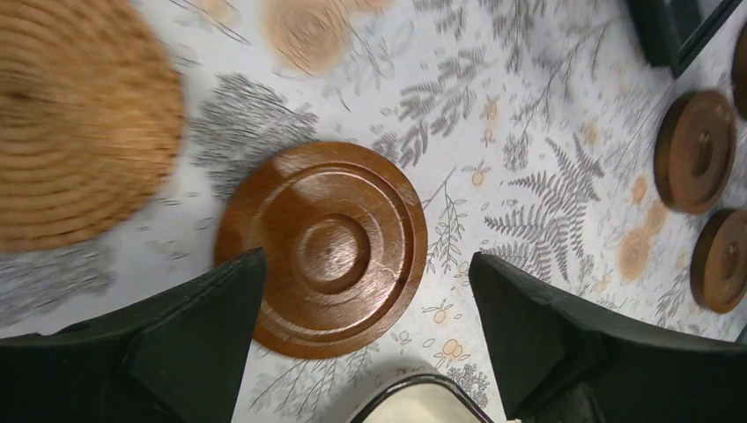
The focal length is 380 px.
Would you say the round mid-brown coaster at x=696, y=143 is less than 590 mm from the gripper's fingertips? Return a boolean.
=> true
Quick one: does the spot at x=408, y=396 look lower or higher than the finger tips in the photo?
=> lower
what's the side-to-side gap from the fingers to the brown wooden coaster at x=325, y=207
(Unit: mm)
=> left by 22
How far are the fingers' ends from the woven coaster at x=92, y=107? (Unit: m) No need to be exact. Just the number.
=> 0.12
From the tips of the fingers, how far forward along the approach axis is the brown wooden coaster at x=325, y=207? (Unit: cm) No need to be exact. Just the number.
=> 4
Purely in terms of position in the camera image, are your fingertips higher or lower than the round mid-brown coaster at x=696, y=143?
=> lower
